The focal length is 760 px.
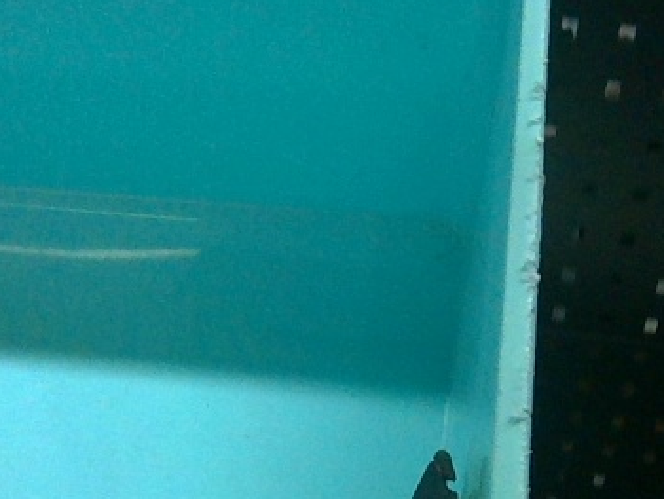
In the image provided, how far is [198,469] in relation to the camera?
0.179 m

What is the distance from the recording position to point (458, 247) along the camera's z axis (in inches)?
6.60

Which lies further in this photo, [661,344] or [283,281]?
[661,344]

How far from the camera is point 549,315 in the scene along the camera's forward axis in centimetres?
58.7

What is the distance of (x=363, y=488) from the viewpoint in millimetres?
171

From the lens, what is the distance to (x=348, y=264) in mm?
195

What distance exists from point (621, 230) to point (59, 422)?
18.15 inches

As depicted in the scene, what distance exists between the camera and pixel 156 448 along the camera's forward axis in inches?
7.23

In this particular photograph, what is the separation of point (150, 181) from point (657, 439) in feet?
1.945

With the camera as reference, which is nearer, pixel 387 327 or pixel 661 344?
pixel 387 327

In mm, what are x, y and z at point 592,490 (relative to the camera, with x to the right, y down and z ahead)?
(249, 230, 691)

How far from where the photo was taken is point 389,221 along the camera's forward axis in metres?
0.195

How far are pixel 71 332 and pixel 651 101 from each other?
420 mm

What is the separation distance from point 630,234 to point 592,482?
0.271 metres

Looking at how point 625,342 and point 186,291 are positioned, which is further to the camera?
point 625,342

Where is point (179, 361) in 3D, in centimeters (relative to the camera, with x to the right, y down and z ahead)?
(-3.8, 2.8, 19.4)

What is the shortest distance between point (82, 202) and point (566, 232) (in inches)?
16.46

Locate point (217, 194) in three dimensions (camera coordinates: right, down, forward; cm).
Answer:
(-3.0, -1.4, 20.7)

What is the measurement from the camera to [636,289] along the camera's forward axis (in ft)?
1.896

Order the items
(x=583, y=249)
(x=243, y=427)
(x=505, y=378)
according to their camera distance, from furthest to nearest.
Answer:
(x=583, y=249) > (x=243, y=427) > (x=505, y=378)

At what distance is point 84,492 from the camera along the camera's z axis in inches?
7.13

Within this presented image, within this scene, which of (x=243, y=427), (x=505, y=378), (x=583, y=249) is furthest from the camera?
(x=583, y=249)

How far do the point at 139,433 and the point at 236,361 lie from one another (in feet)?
0.095
